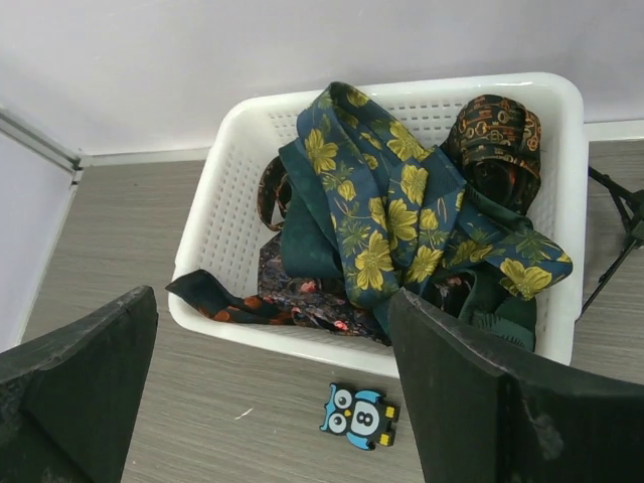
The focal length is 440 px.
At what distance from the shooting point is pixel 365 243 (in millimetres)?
401

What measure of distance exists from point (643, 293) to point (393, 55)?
306 mm

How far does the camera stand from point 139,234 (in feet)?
2.087

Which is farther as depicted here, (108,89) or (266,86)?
(108,89)

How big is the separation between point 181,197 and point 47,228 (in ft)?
1.037

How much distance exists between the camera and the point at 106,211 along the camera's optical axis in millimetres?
684

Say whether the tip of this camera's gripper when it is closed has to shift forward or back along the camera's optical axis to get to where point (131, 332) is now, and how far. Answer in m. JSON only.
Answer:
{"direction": "back", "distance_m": 0.030}

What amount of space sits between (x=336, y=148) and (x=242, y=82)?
171 millimetres

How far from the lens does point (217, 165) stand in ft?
1.550

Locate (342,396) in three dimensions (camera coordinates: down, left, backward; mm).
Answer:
(153, -19, -429)

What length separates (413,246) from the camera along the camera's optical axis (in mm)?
406

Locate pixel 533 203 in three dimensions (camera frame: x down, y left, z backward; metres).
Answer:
(-0.033, -0.184, -0.400)

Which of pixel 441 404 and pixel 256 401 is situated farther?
pixel 256 401

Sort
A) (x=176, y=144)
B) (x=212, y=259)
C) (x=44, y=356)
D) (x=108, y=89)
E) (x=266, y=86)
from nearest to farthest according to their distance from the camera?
(x=44, y=356), (x=212, y=259), (x=266, y=86), (x=108, y=89), (x=176, y=144)

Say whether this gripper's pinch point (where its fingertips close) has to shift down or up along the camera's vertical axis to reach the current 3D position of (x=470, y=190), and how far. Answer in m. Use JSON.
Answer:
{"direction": "up", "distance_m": 0.066}

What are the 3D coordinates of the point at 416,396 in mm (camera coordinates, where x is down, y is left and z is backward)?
(44, -26, -124)

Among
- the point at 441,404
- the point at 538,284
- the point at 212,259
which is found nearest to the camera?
the point at 441,404

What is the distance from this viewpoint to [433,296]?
1.242 ft

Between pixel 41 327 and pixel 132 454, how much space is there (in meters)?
0.272

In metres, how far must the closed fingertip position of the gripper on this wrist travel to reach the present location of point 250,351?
0.375

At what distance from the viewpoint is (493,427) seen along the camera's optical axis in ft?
0.265

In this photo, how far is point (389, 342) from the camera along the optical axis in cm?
37.0

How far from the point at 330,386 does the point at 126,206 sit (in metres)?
0.445

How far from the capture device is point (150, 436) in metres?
0.505

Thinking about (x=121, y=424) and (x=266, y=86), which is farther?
(x=266, y=86)

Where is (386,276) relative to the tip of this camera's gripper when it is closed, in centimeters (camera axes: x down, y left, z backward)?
(1.0, -7.1, -22.7)

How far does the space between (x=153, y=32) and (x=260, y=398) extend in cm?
41.5
